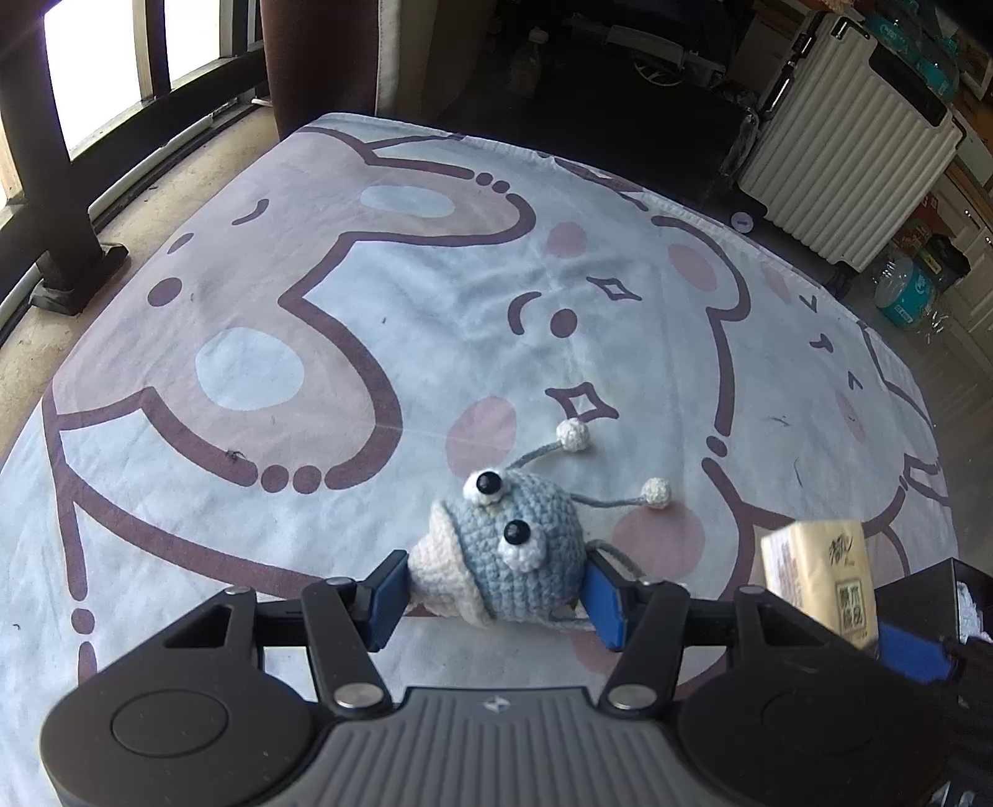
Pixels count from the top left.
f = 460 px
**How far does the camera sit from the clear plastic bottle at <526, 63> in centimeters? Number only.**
55.2

